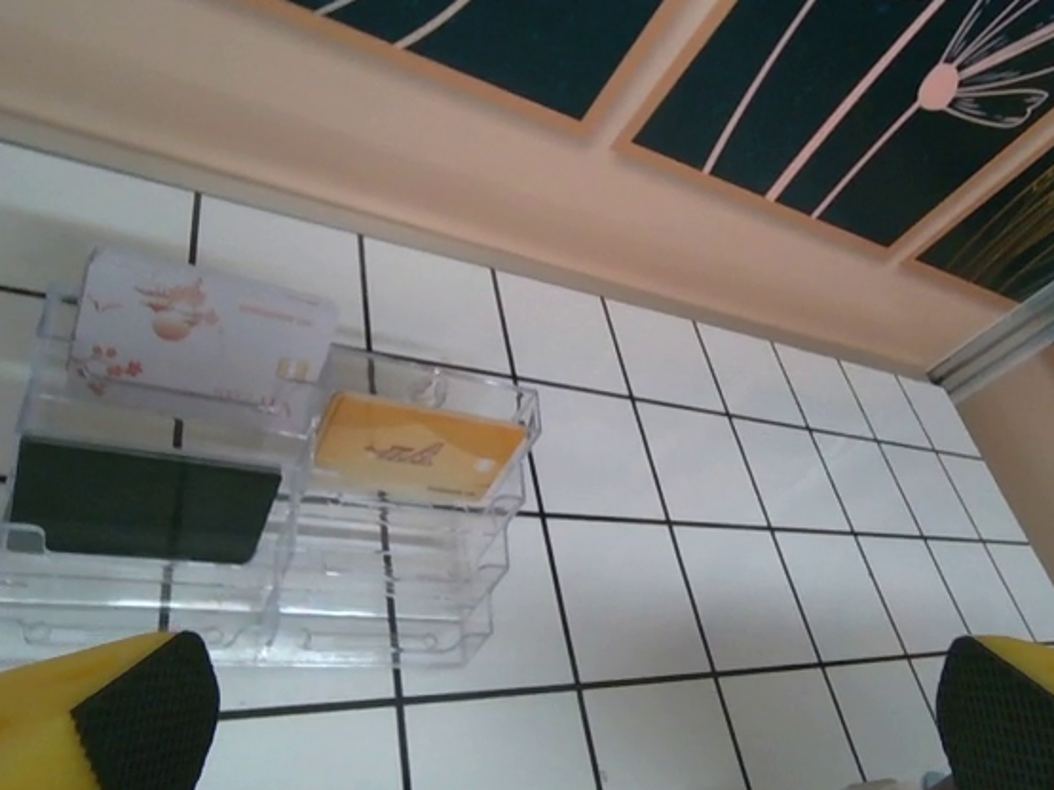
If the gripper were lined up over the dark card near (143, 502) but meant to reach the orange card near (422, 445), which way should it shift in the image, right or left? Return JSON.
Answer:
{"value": "right"}
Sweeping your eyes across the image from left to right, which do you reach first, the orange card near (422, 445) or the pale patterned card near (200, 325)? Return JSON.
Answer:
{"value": "the pale patterned card"}
